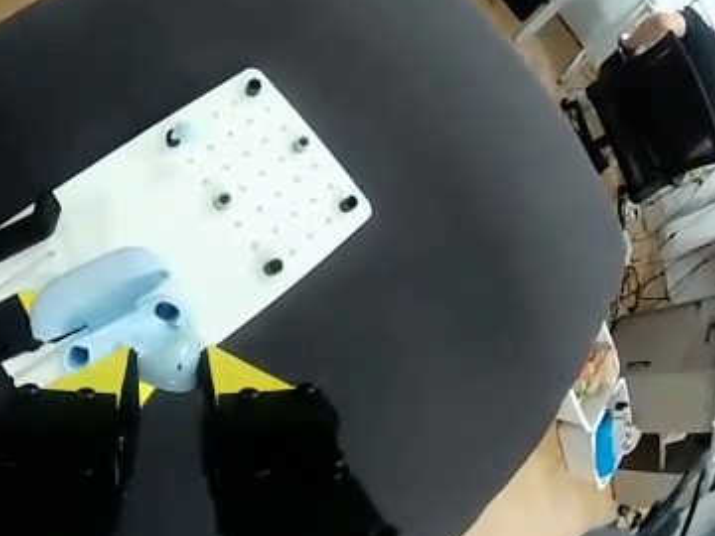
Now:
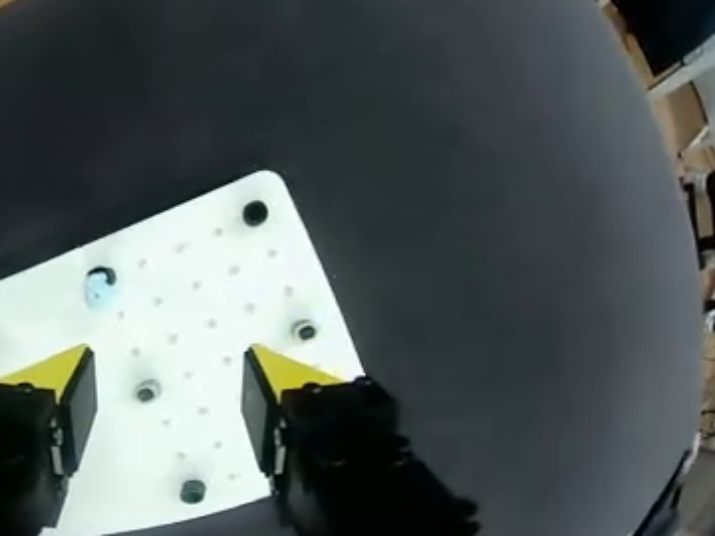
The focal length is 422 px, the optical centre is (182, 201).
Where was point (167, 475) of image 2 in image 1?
[251, 264]
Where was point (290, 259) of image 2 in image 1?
[279, 110]
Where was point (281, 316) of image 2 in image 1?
[284, 141]
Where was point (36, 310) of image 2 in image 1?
[129, 174]
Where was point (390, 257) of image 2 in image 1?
[333, 105]
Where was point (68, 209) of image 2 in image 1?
[134, 109]
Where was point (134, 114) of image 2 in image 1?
[162, 51]
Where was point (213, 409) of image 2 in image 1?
[265, 207]
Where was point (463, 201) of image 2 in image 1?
[365, 74]
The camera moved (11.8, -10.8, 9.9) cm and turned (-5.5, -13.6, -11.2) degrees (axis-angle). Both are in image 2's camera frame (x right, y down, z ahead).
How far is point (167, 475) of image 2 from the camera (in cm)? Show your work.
Same point in image 1: (251, 264)
Lens distortion: too large to triangulate
Depth ≈ 18.2 cm
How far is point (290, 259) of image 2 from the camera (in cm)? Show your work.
Same point in image 1: (279, 110)
Lens distortion: small
With the camera's turn undone = (279, 110) rotated by (5.5, 13.6, 11.2) degrees = (419, 90)
Disparity in y = 90 - 259 = -169 px
Pixels from centre = 90 - 201 = -111 px
Depth = (focal length * move down - pixels from centre * move ahead) / disparity = (422 * (-10.8) - (-111) * 9.9) / (-169) = (-4557.6 - (-1098.9)) / (-169) = -3458.7 / (-169) = 20.5 cm
